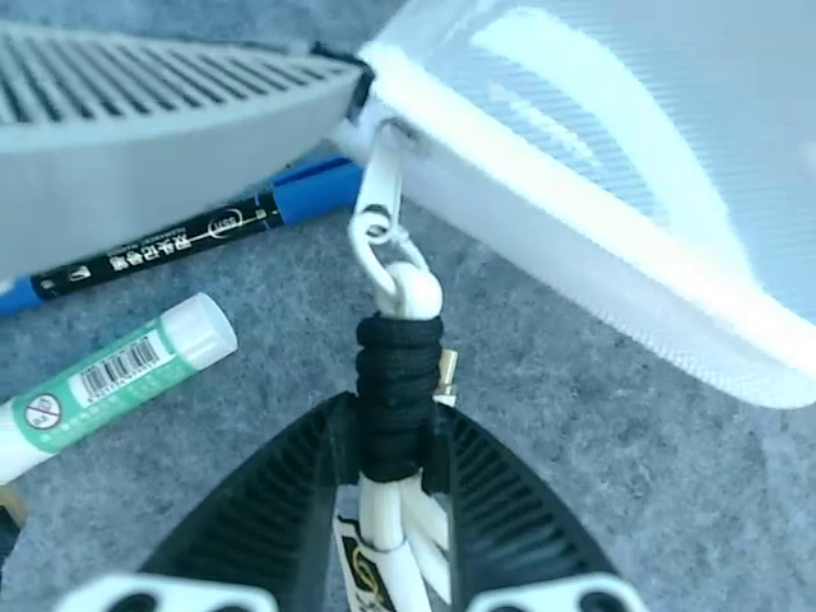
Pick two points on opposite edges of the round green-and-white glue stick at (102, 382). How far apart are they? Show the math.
Physical span ≈ 1.8 cm
Edge pixels: (88, 357), (120, 413)
Apparent span = √((120 - 88)² + (413 - 357)²) = 64 px
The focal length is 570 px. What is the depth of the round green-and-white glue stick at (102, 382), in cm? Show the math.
Depth = focal length × physical span / apparent span = 570 × 1.8 / 64 = 16.0 cm
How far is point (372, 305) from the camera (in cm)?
18.5
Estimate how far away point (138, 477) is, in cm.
17.8
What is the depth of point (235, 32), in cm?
18.2
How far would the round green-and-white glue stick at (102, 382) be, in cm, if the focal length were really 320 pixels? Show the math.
Depth = focal length × physical span / apparent span = 320 × 1.8 / 64 = 9.0 cm
